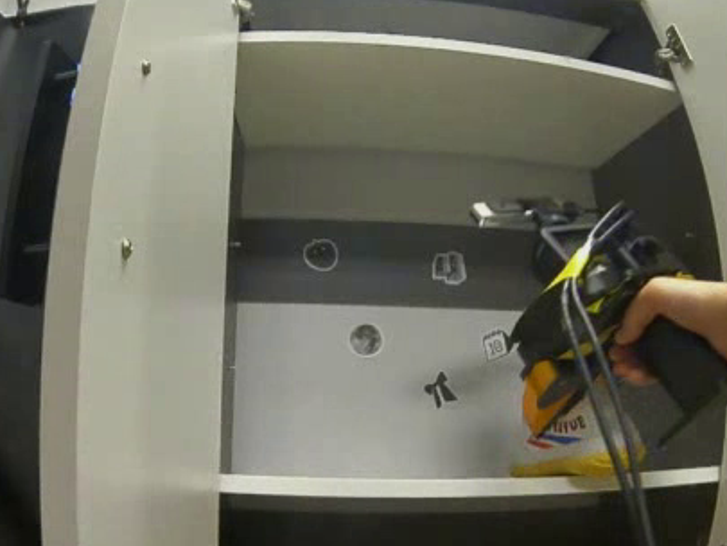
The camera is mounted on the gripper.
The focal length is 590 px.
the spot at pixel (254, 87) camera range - 56.5 centimeters
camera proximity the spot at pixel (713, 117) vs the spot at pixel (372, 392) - the spot at pixel (713, 117)
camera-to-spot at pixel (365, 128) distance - 67.0 centimeters
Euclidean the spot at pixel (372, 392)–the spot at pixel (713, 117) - 52.6 centimeters
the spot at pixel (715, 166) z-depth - 47.4 centimeters
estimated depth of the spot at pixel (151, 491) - 22.6 centimeters
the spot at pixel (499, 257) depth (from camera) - 72.7 centimeters
